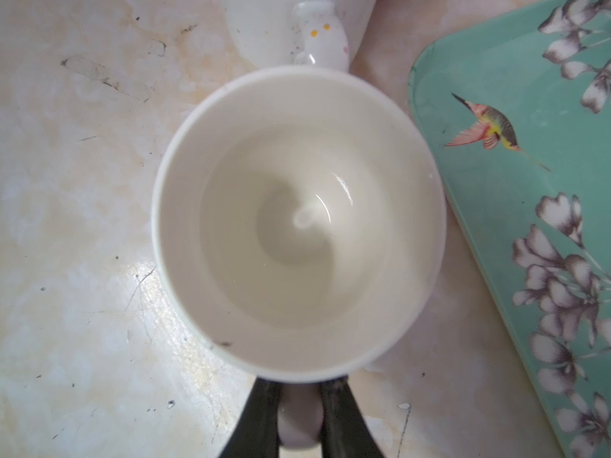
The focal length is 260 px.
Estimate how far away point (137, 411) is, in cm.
15.6
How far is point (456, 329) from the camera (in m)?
0.170
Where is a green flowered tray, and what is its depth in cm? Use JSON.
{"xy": [527, 89], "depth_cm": 19.6}
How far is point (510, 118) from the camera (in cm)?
19.2
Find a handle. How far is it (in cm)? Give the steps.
Location: (319, 26)
Edges: (300, 37), (345, 34)
Size in pixels = √((345 − 300)² + (37 − 34)²) = 45 px
Actual size ≈ 1.8 cm
Depth = focal length × actual size ÷ size in pixels = 260 × 1.8 ÷ 45 = 10.4 cm
